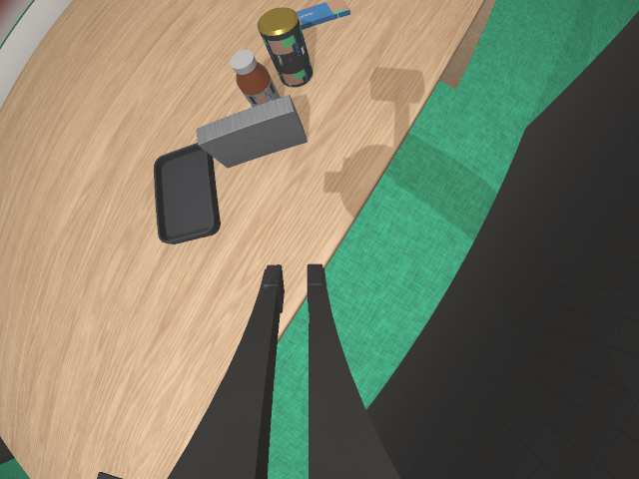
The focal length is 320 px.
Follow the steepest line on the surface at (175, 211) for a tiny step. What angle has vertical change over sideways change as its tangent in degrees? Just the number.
0
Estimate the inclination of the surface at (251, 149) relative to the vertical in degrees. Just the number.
0
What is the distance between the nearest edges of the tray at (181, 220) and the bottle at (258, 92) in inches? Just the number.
3.6
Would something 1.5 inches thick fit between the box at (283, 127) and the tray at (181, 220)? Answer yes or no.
No.
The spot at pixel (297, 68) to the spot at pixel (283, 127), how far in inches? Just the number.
4.1
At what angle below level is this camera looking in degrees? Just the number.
80
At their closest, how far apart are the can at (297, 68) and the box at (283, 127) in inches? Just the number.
2.9
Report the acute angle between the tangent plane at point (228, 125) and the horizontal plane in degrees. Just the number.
0
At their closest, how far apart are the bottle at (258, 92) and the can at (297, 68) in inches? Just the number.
0.9
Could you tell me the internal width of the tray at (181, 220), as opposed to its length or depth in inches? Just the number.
3.6
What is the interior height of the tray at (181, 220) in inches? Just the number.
0.7
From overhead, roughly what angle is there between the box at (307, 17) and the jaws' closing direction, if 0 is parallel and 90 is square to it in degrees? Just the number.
19
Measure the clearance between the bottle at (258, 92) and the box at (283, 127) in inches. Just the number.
1.2
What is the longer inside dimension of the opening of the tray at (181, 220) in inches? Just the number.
5.4
